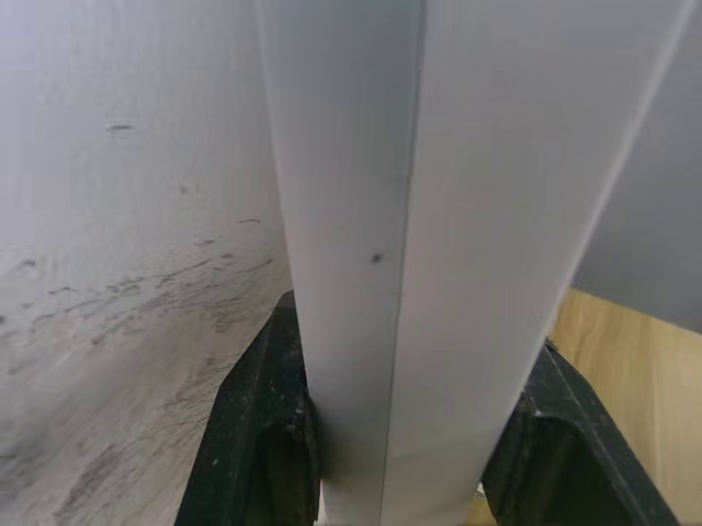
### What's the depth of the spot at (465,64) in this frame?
It's 3.7 cm away.

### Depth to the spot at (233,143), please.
Maybe 9.9 cm.

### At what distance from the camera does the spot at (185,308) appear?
Somewhere near 10.5 cm.

